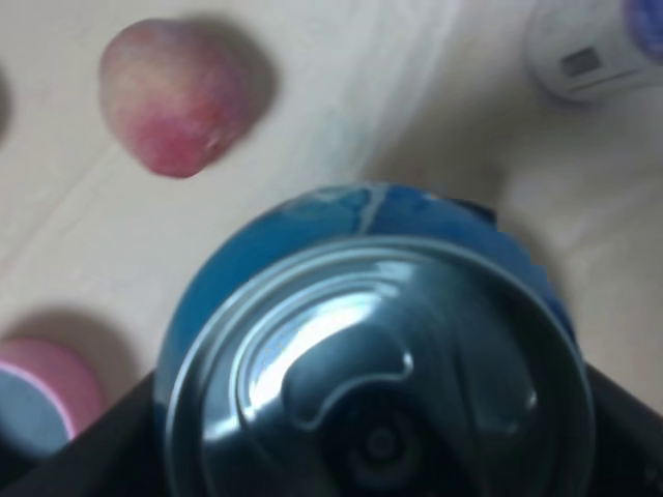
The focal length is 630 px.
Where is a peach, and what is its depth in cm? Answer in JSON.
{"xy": [181, 109], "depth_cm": 27.7}
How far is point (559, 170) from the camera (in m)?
0.364
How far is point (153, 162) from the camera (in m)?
0.294
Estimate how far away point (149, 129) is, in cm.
28.1
